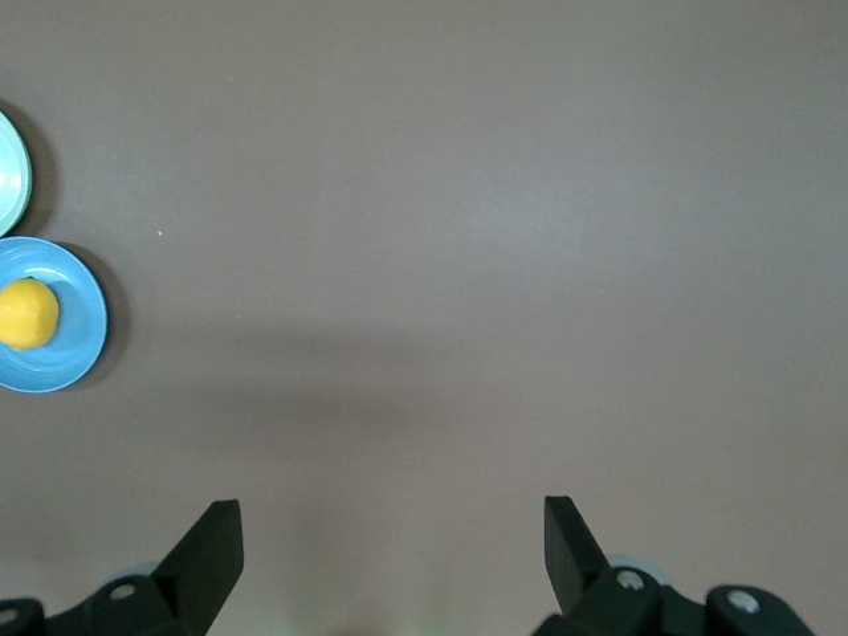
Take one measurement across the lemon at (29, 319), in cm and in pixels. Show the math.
True size ~ 8.9 cm
Endpoints: (29, 277), (29, 349)
Size in the image = 349 - 277 = 72 px
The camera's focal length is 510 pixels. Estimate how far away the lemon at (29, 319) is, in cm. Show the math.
Depth = focal length * true size / size in the image = 510 * 8.9 / 72 = 63.0 cm
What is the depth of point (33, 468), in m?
0.70
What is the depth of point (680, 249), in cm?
62.9
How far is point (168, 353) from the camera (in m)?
0.67
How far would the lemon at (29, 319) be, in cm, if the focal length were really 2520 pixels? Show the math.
Depth = focal length * true size / size in the image = 2520 * 8.9 / 72 = 311.5 cm
